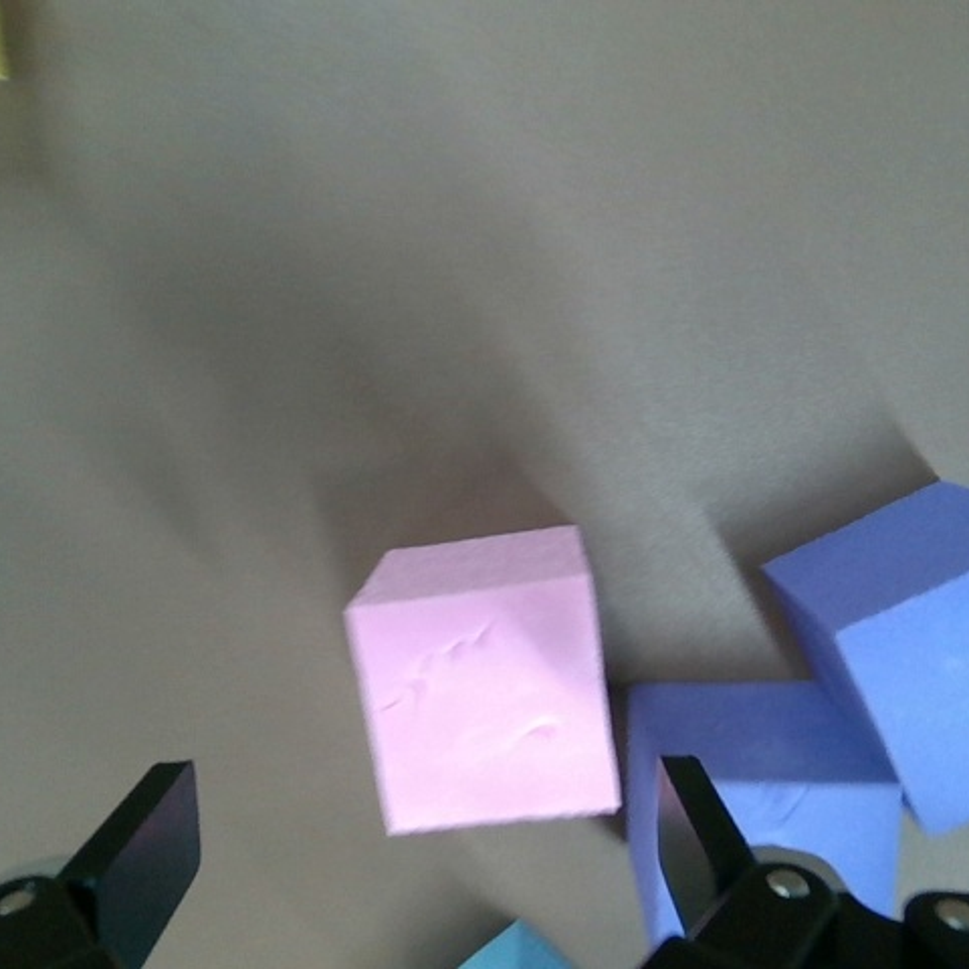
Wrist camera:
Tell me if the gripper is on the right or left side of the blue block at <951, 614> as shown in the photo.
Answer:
left
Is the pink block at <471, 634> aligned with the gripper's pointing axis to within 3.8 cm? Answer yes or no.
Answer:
Yes
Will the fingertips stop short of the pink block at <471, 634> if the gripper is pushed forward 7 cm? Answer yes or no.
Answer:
No
